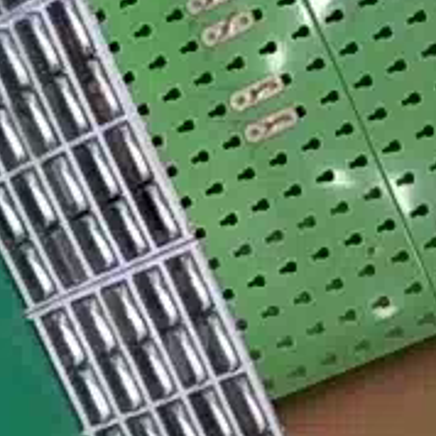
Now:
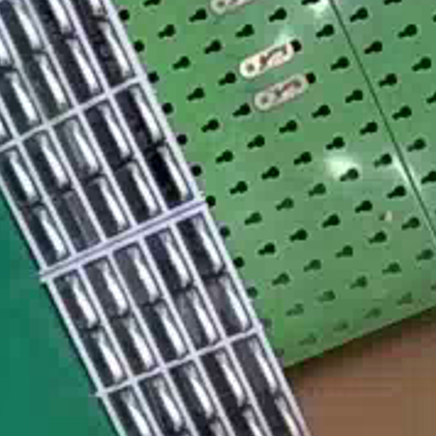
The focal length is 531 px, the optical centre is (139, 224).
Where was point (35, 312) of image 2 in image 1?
[22, 348]
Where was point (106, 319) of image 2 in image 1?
[93, 356]
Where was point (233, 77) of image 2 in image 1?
[224, 109]
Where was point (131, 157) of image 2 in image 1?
[119, 196]
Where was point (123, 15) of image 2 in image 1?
[113, 48]
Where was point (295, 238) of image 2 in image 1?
[284, 271]
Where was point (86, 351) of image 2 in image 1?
[73, 389]
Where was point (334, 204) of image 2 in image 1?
[323, 237]
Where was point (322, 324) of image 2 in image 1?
[311, 357]
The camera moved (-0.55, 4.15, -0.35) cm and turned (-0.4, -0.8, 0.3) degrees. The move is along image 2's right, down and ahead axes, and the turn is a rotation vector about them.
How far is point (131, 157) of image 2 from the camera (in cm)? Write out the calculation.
Match in image 1: (119, 196)
Lens distortion: small
With the camera's turn undone = (119, 196) rotated by (0.4, 0.8, -0.3) degrees = (126, 192)
Shift in y = 192 - 157 = 35 px
Pixels from centre = 192 - 224 = -32 px
Depth = (focal length * move down - pixels from centre * move ahead) / shift = (531 * 4.15 - (-32) * (-0.35)) / 35 = (2203.65 - 11.2) / 35 = 2192.45 / 35 = 62.6 cm
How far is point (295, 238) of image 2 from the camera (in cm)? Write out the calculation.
Match in image 1: (284, 271)
Lens distortion: small
With the camera's turn undone = (284, 271) rotated by (0.4, 0.8, -0.3) degrees = (292, 267)
Shift in y = 267 - 238 = 29 px
Pixels from centre = 267 - 224 = 43 px
Depth = (focal length * move down - pixels from centre * move ahead) / shift = (531 * 4.15 - 43 * (-0.35)) / 29 = (2203.65 - (-15.05)) / 29 = 2218.7 / 29 = 76.5 cm
